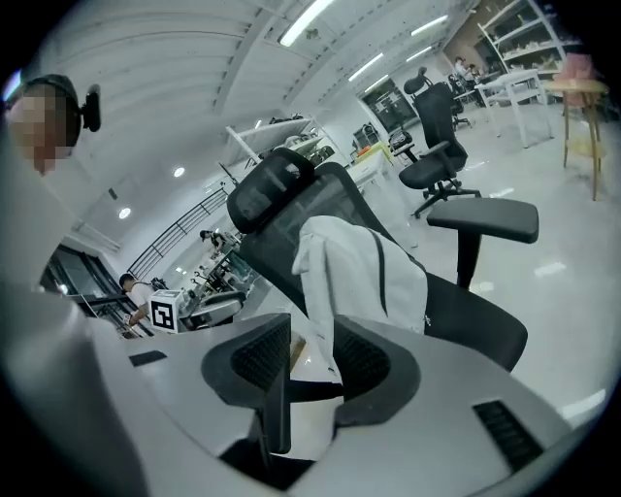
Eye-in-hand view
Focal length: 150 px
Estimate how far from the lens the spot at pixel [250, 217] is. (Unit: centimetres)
52.3

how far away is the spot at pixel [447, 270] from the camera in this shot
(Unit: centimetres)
81.4

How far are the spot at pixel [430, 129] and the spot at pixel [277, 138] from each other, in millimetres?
2166

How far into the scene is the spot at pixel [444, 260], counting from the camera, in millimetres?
870

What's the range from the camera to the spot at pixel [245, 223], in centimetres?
51.1

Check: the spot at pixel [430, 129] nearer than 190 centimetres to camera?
yes

